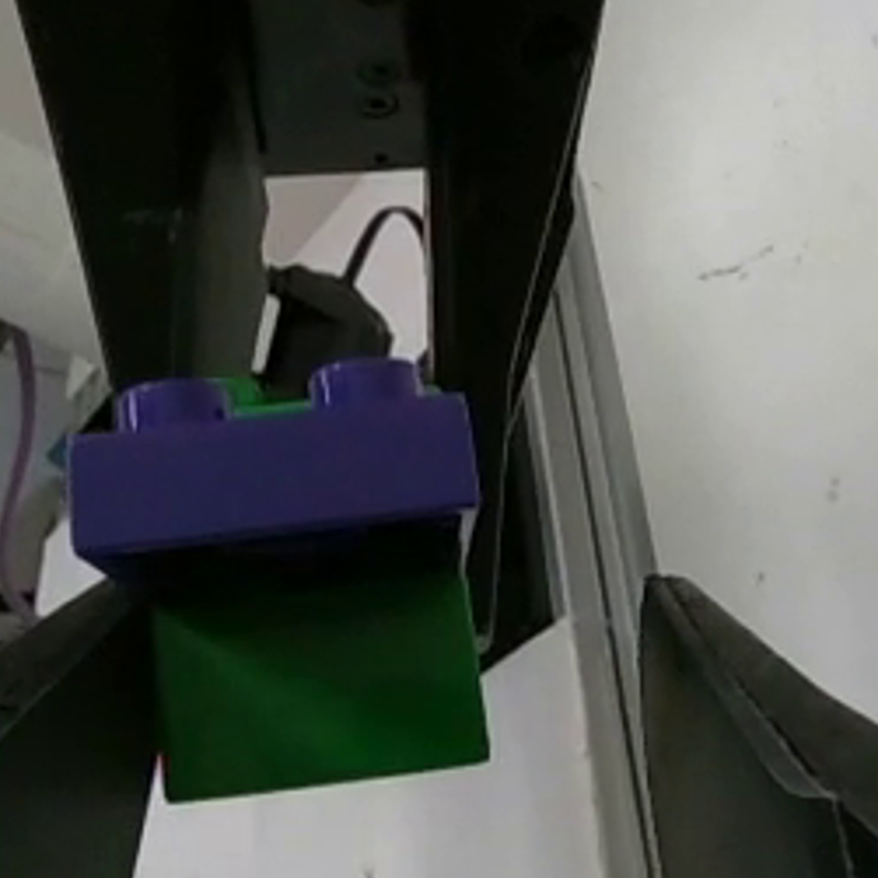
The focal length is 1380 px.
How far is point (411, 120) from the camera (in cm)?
20.9
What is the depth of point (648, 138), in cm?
64.7
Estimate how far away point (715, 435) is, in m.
0.532
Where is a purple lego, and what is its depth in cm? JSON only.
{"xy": [194, 470], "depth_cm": 10.1}
